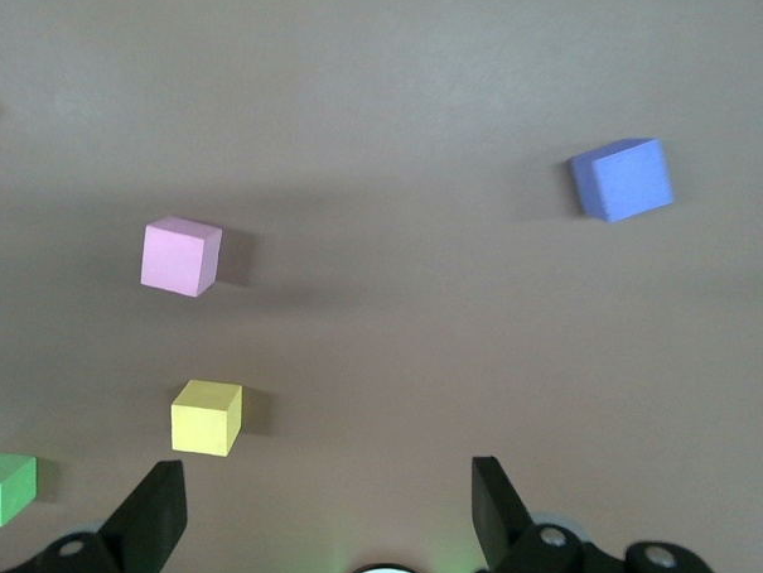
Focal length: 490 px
**Check whether the camera can see a purple cube.**
yes

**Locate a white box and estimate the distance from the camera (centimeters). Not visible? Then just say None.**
None

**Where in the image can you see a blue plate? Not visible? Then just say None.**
None

